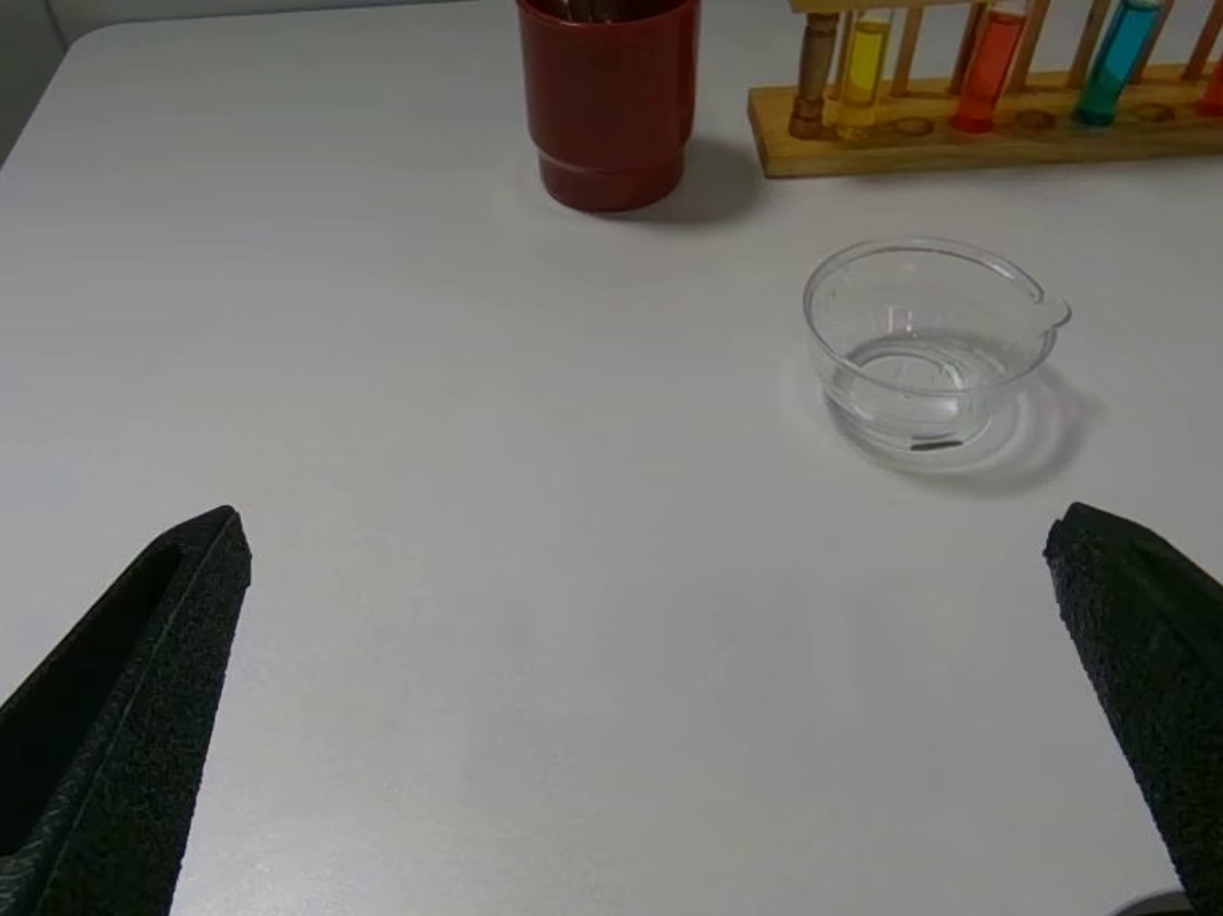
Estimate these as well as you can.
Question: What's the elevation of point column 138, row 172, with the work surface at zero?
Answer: 0.0 cm

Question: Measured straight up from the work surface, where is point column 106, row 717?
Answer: 20.4 cm

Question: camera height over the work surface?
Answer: 27.8 cm

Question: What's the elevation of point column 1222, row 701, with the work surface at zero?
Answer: 19.7 cm

